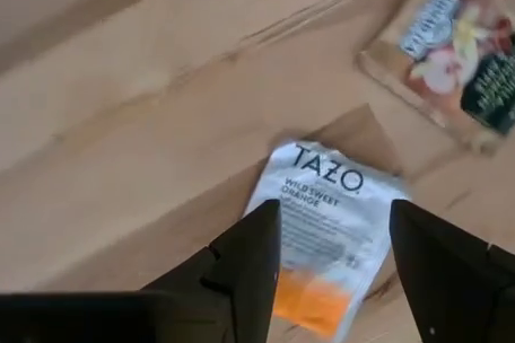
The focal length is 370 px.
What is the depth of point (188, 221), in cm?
16.5
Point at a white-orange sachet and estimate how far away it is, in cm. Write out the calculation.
Location: (323, 218)
Opposite edges: (276, 315), (350, 159)
Apparent span = √((350 - 276)² + (315 - 159)²) = 173 px
Real span ≈ 7.8 cm
Distance = focal length × real span / apparent span = 370 × 7.8 / 173 = 16.7 cm
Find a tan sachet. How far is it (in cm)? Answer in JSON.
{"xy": [464, 54], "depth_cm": 17.1}
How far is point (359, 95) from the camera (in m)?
0.169
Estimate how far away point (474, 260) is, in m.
0.069
